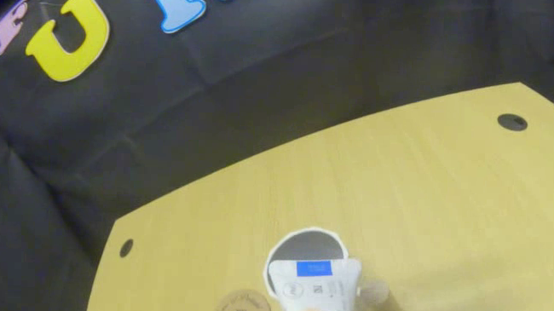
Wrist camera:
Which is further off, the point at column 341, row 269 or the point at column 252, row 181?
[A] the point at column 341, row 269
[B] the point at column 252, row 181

B

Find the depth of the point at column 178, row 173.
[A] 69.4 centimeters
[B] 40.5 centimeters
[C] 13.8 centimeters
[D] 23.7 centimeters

A

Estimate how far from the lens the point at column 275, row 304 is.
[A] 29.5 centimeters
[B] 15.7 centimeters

A

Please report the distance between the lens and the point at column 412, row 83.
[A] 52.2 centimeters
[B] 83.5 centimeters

A

